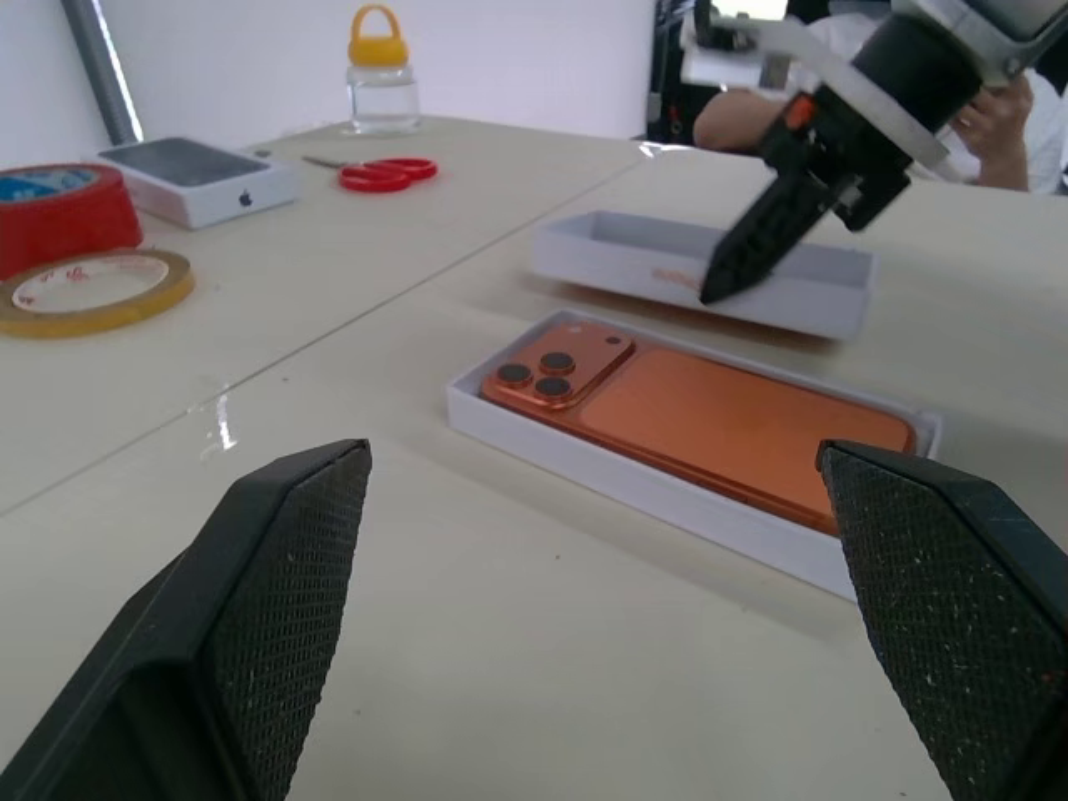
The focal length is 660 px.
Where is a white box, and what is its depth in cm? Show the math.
Location: (639, 257)
Edge pixels: (534, 245), (869, 298)
Span in the image = sqrt((869 - 534)**2 + (298 - 245)**2) = 339 px
Real span ~ 17.4 cm
Depth = focal length * real span / span in the image = 660 * 17.4 / 339 = 33.9 cm
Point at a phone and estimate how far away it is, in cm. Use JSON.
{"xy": [740, 433], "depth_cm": 24.2}
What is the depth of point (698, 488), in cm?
21.6
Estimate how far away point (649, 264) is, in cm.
34.2
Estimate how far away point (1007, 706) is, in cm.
6.3
